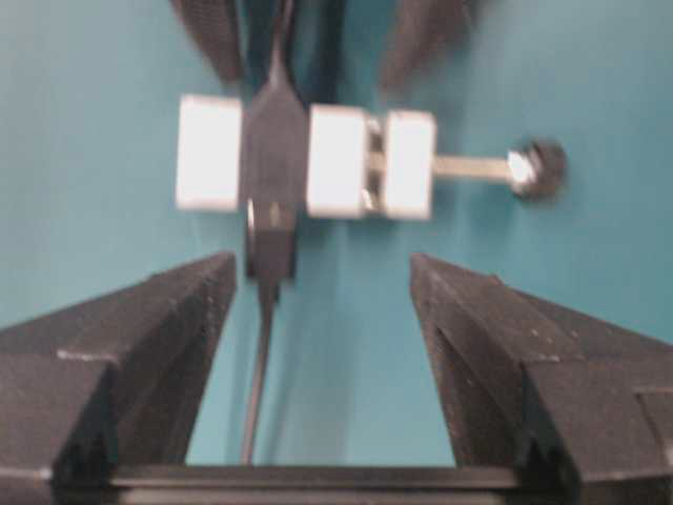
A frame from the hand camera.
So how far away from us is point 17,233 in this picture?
18.8 centimeters
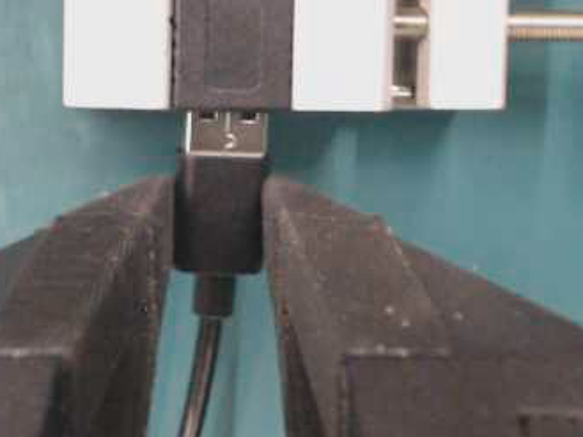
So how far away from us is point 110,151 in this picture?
21.4 centimeters
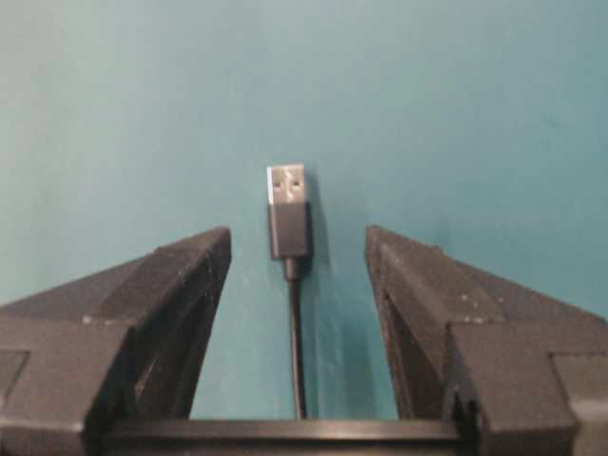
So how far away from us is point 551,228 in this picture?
17.7 centimeters
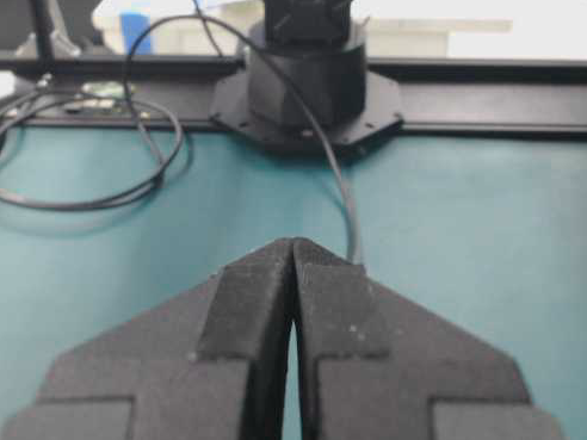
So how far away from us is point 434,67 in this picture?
99.4 centimeters
